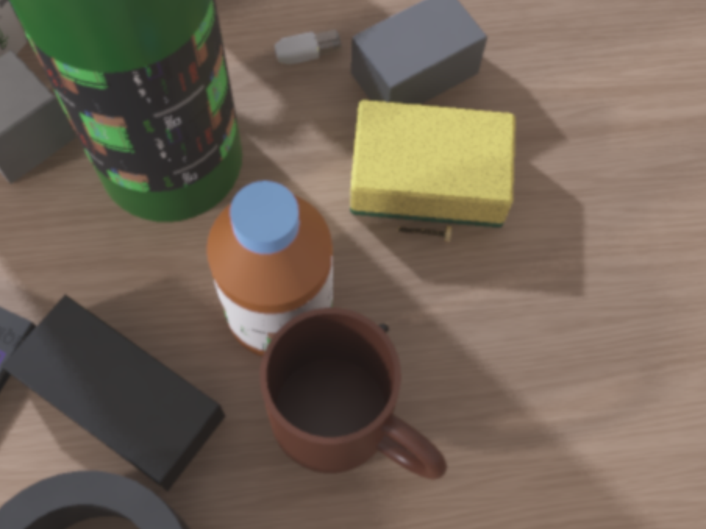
- Range to the mug near (339,395)?
a: 1188 mm
b: 508 mm
c: 777 mm
- b
- Judge whether the box near (116,390) lies more than 300 mm away from the camera.
a: Yes
b: No
- a
- From where this photo was taken, how far away is the surface at (659,181)?
a: 568 mm
b: 400 mm
c: 806 mm
d: 282 mm
- a
